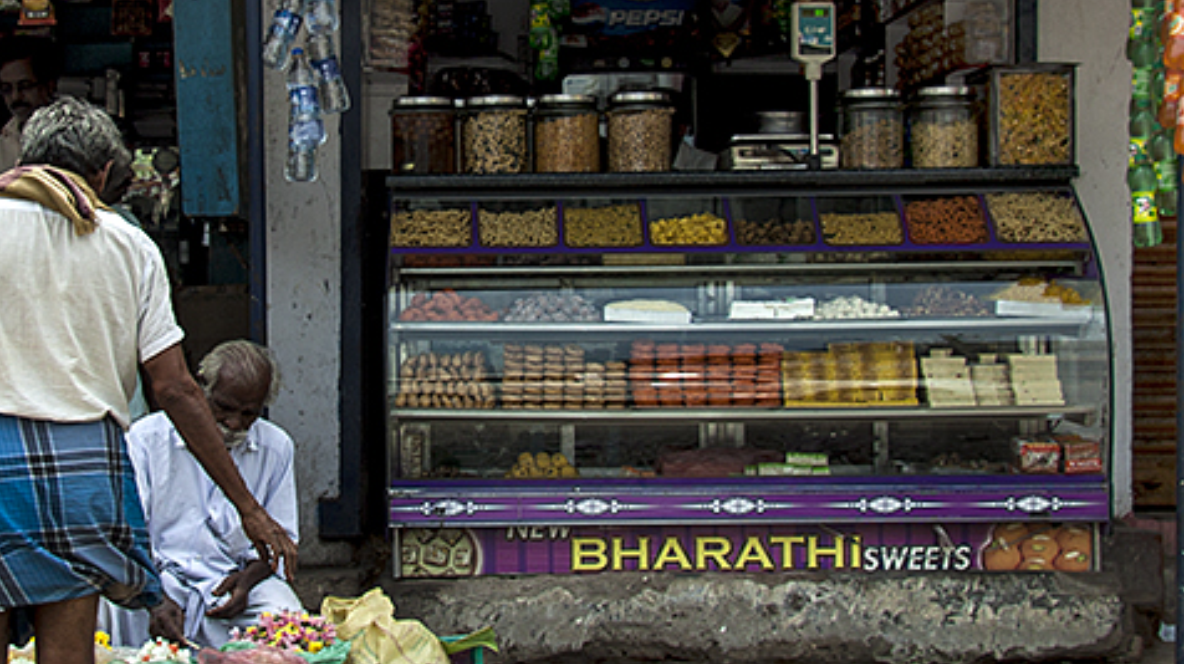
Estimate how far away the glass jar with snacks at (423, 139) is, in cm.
548.0
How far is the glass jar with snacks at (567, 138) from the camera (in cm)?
550.0
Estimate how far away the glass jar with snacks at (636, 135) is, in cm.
548.4
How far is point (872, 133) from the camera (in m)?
5.590
